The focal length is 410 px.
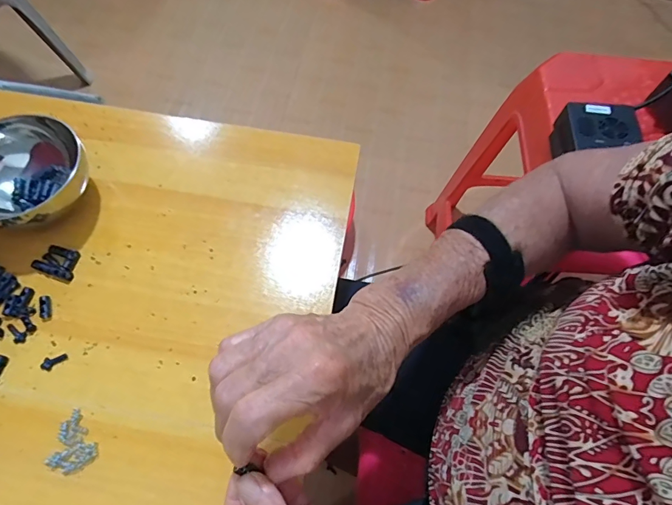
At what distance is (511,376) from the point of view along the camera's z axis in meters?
0.34

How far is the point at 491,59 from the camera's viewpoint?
4.156 ft

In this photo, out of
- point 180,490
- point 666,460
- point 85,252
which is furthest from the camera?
point 85,252

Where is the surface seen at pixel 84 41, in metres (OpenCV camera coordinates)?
(-0.742, -0.622, 1.218)

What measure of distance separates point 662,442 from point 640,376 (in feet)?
0.11

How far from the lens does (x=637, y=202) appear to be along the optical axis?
0.27 meters

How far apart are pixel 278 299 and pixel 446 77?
42.67 inches

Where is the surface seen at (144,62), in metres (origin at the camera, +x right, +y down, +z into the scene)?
(-0.545, -0.540, 1.175)

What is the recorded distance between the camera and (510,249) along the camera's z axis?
0.32m

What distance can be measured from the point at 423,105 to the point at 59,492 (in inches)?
45.33

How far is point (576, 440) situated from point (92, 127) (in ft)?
1.68

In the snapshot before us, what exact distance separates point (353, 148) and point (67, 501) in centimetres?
38.7

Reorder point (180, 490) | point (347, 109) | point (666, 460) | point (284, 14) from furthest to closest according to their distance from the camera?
point (284, 14)
point (347, 109)
point (180, 490)
point (666, 460)

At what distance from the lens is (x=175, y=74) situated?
46.00 inches

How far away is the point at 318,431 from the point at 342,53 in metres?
1.20

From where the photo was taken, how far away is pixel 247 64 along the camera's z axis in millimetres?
1207

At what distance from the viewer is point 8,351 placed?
13.33 inches

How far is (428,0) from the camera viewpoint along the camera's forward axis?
54.18 inches

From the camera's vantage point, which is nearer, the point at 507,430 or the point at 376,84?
the point at 507,430

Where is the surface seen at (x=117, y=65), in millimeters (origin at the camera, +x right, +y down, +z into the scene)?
(-619, -529, 1170)

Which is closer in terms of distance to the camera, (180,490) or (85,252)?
(180,490)

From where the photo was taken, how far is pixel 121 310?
0.36 meters
